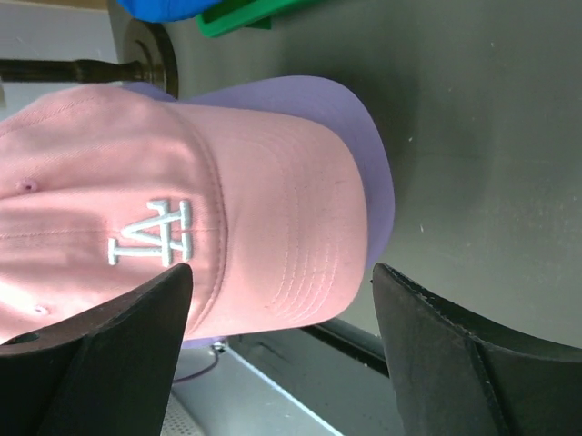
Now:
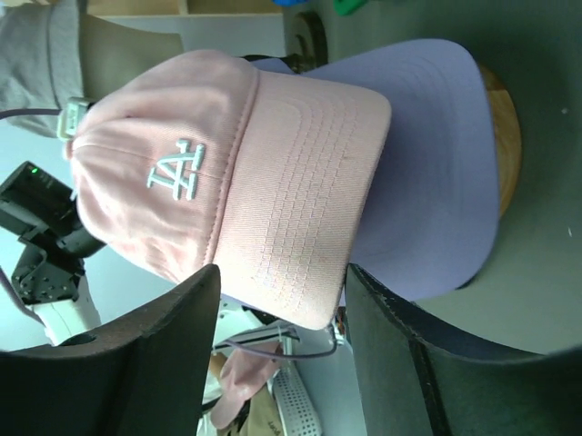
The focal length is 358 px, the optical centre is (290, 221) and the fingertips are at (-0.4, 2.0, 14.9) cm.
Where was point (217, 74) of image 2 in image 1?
[141, 118]
